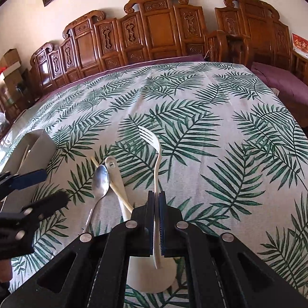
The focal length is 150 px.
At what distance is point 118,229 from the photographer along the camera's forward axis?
72 millimetres

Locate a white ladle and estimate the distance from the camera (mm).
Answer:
(119, 187), 173 mm

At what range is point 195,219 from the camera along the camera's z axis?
13.5cm

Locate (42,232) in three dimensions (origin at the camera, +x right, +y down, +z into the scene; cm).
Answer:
(-17.2, 11.6, 14.8)

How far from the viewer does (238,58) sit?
0.540 metres

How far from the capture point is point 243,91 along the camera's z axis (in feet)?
0.915

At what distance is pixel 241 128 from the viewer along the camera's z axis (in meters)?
0.203

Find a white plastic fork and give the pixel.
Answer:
(156, 174)

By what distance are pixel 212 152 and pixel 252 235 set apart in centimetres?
11.8

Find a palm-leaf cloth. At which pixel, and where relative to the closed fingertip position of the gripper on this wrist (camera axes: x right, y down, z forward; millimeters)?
(228, 142), offset (104, -59, 62)

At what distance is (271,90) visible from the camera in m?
0.275

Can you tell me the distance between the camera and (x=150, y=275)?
0.102 meters

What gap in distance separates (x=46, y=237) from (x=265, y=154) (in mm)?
337

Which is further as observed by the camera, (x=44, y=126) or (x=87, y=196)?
(x=44, y=126)

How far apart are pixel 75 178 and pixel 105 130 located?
0.107 metres

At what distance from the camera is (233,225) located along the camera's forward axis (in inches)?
4.70

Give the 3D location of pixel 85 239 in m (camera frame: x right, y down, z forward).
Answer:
(-0.037, 0.045, 0.062)

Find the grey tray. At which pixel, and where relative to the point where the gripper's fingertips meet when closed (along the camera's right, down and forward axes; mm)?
(36, 147), offset (-227, -57, 84)

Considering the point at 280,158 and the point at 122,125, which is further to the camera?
the point at 122,125

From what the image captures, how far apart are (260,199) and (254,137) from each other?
0.103 meters

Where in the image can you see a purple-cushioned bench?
(294, 85)

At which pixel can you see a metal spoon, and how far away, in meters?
(100, 182), 0.179 meters
